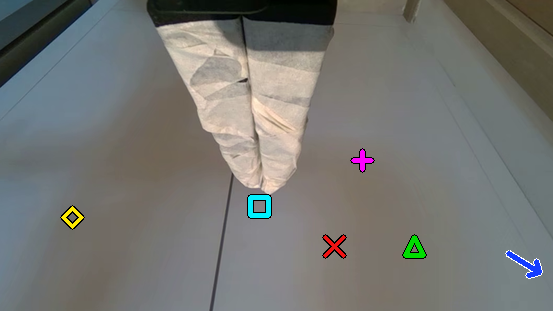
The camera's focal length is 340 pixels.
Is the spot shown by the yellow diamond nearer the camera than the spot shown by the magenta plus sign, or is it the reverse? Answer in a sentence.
The spot shown by the yellow diamond is nearer the lens.

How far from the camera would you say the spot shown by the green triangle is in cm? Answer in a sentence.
The spot shown by the green triangle sits about 45.6 centimetres away.

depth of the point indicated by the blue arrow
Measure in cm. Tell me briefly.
Close to 44.7 centimetres.

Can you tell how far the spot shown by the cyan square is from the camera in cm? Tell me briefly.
Estimated at 48.2 centimetres.

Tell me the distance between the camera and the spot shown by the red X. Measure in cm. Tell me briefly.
Looks like 44.8 centimetres.

